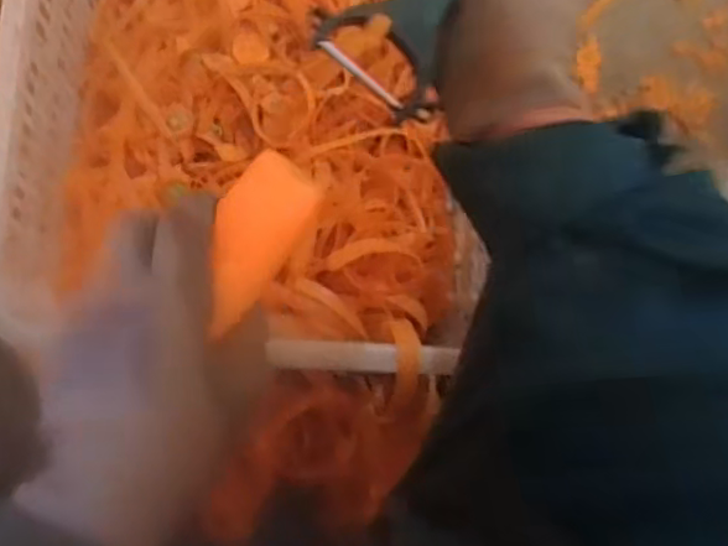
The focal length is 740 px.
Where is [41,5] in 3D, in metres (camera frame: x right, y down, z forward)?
(-0.276, -0.227, 0.577)

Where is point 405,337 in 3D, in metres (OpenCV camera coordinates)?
(0.026, 0.044, 0.560)

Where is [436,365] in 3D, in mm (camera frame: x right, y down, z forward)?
(46, 62, 554)

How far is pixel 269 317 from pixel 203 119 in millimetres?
220

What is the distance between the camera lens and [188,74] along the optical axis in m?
0.735

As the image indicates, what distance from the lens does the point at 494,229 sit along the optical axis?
0.353 meters

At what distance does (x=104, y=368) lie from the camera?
28.5 centimetres

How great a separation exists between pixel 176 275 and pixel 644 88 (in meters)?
0.829

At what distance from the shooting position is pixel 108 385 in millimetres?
285

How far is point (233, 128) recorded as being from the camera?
744 millimetres

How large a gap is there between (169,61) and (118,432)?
0.540 m

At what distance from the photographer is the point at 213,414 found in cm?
30.0

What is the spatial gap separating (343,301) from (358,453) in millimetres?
142

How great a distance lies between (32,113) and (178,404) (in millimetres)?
409

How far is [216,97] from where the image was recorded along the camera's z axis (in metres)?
0.738

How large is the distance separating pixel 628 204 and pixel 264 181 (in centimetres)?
14.6

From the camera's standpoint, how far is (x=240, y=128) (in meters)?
0.745

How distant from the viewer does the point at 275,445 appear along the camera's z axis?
2.253ft
